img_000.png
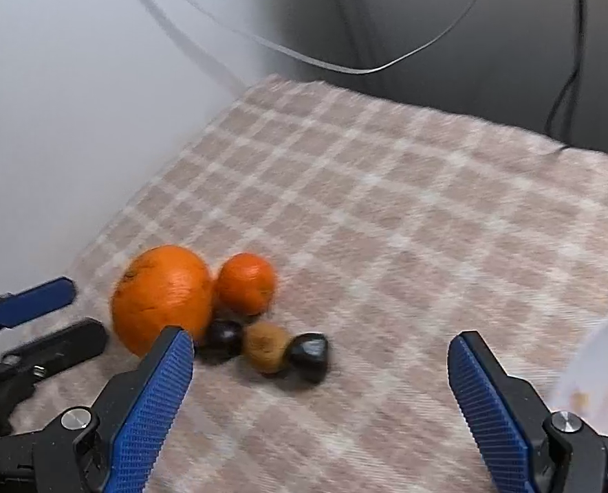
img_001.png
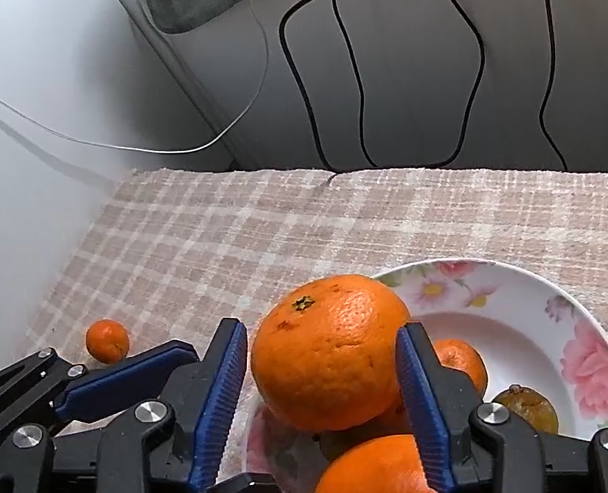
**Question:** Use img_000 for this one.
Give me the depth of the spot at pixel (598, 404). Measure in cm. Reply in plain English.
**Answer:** Judging by eye, the spot at pixel (598, 404) is 14.0 centimeters from the camera.

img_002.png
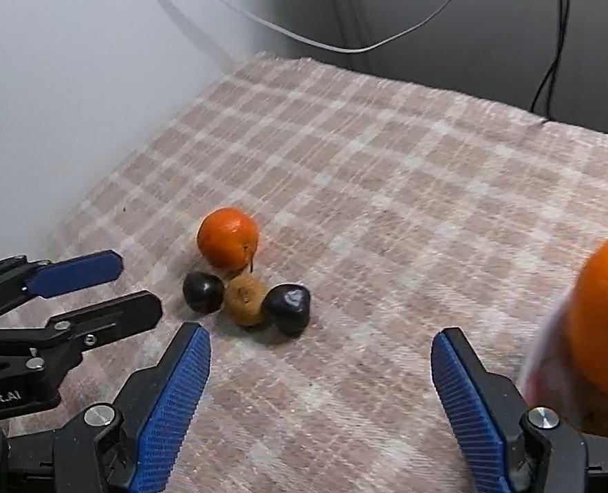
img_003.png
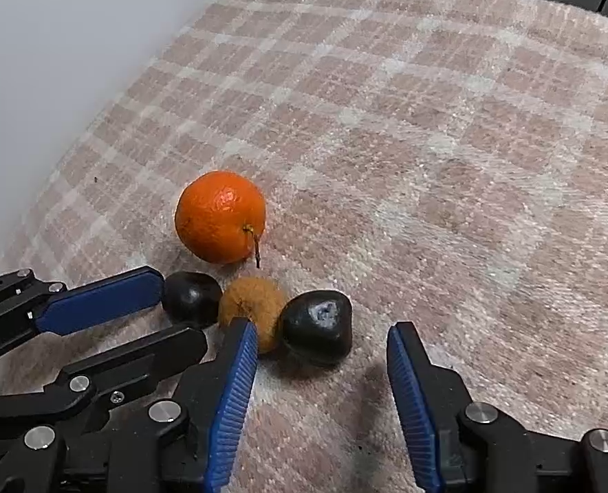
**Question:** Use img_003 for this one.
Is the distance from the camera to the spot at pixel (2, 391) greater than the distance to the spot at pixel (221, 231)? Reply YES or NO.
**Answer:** YES.

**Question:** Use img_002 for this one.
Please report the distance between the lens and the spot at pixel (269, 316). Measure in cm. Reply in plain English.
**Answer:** The z-distance from the camera to the spot at pixel (269, 316) is 22.0 centimeters.

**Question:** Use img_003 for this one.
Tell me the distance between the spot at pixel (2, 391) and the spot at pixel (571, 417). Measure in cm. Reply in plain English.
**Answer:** The straight-line distance between the spot at pixel (2, 391) and the spot at pixel (571, 417) is 28.4 centimeters.

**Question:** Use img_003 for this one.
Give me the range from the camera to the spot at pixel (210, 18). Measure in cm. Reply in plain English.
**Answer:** The distance from the camera to the spot at pixel (210, 18) comes out to 30.2 centimeters.

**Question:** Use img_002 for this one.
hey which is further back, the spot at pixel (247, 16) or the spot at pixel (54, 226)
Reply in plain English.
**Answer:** Of the spot at pixel (247, 16) and the spot at pixel (54, 226), the one sitting further away is the spot at pixel (247, 16).

